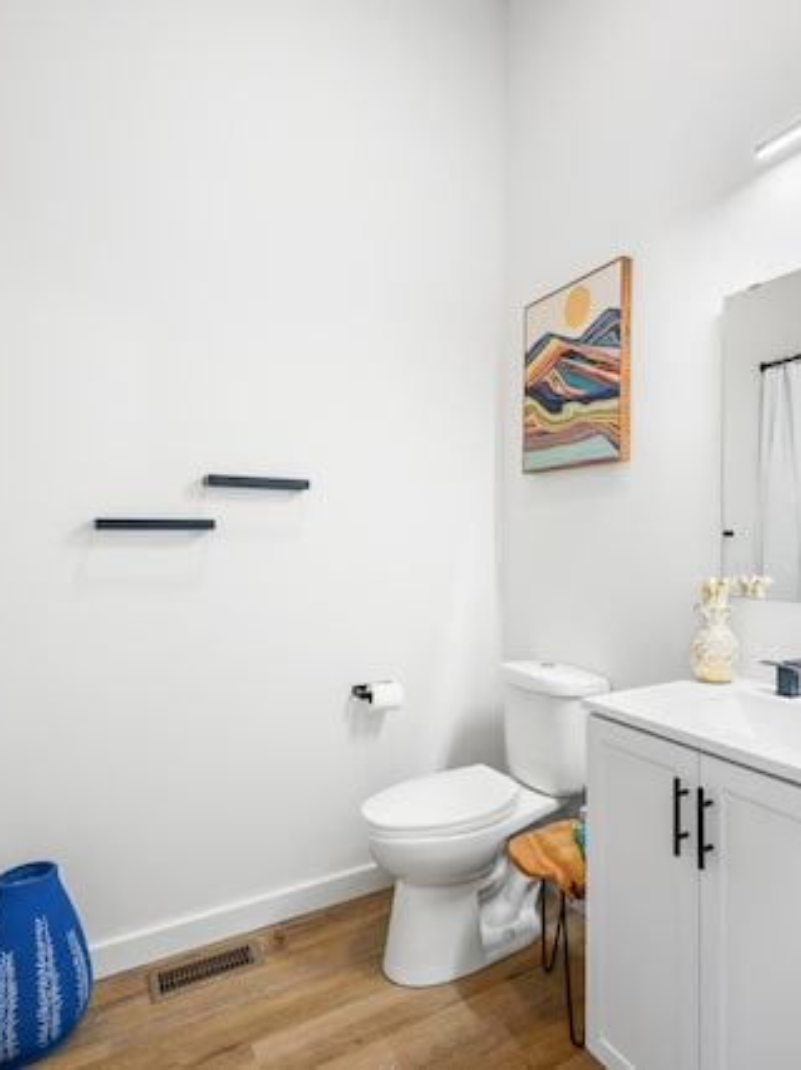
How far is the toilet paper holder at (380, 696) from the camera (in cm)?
210.5
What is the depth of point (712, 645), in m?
1.552
